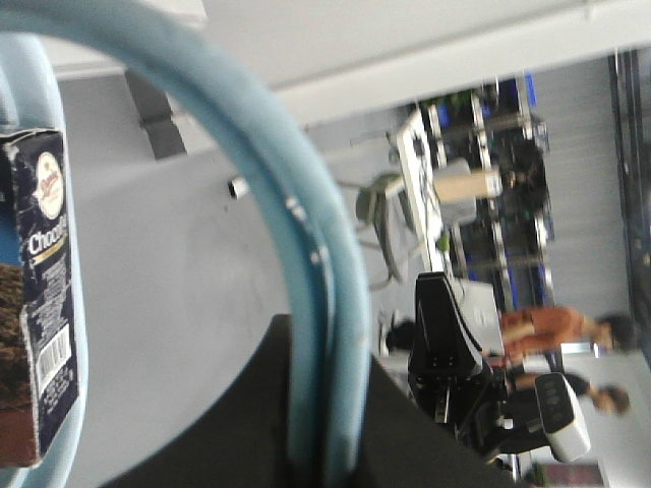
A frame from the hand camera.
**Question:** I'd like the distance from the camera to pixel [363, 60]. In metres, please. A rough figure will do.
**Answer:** approx. 1.3 metres

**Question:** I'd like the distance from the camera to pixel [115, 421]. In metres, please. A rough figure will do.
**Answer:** approx. 1.3 metres

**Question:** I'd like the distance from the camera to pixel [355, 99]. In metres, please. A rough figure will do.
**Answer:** approx. 1.3 metres

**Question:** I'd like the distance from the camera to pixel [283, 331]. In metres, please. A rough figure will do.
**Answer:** approx. 0.1 metres

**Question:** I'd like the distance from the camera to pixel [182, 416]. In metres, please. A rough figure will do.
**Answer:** approx. 1.6 metres

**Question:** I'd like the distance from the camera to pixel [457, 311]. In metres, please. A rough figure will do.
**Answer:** approx. 0.4 metres

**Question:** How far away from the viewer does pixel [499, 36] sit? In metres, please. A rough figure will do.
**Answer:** approx. 1.2 metres

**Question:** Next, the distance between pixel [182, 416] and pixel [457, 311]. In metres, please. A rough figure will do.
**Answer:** approx. 1.4 metres

